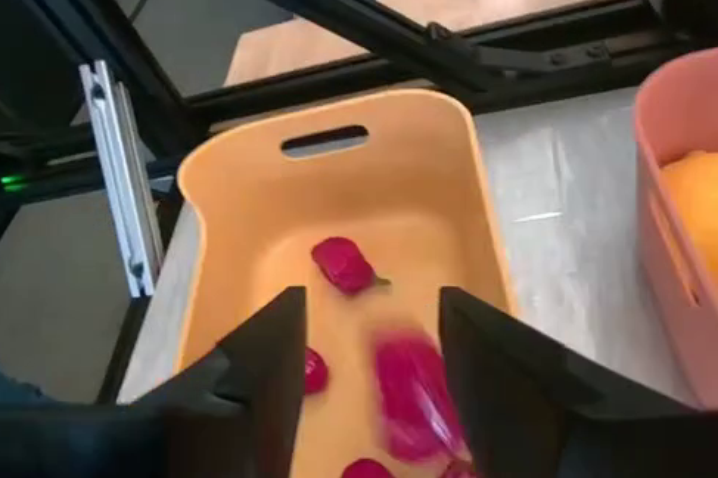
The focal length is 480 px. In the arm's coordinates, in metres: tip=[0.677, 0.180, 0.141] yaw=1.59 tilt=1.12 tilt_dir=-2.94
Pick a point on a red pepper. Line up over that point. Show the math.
Red pepper: pixel (347, 269)
Spot straight below the gripper: (462, 451)
Gap right in the image: about -0.039 m
Gap up in the image: about 0.088 m
Image right, in the arm's axes = (cos(yaw), sin(yaw)) = (cos(1.59), sin(1.59)) = (-0.019, 1.000)
Image up, in the arm's axes = (-sin(yaw), cos(yaw)) = (-1.000, -0.019)
Move = gap right * image right + gap up * image up = -0.039 * (-0.019, 1.000) + 0.088 * (-1.000, -0.019) = (-0.087, -0.041) m
Goal = tip + move = (0.677, 0.180) + (-0.087, -0.041) = (0.590, 0.139) m
Length of the move = sqrt((-0.087)^2 + (-0.041)^2) = 0.096 m
Lined up before the move (within 0.02 m)? 0.096 >= 0.02, so no
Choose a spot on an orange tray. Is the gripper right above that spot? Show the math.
Orange tray: pixel (389, 194)
Spot straight below the gripper: (462, 451)
Gap right in the image: about -0.012 m
Gap up in the image: about 0.125 m
Image right, in the arm's axes = (cos(yaw), sin(yaw)) = (cos(1.59), sin(1.59)) = (-0.019, 1.000)
Image up, in the arm's axes = (-sin(yaw), cos(yaw)) = (-1.000, -0.019)
Move = gap right * image right + gap up * image up = -0.012 * (-0.019, 1.000) + 0.125 * (-1.000, -0.019) = (-0.125, -0.014) m
Goal = tip + move = (0.677, 0.180) + (-0.125, -0.014) = (0.552, 0.166) m
Length of the move = sqrt((-0.125)^2 + (-0.014)^2) = 0.126 m
Lined up (within 0.02 m)? 0.126 >= 0.02, so no
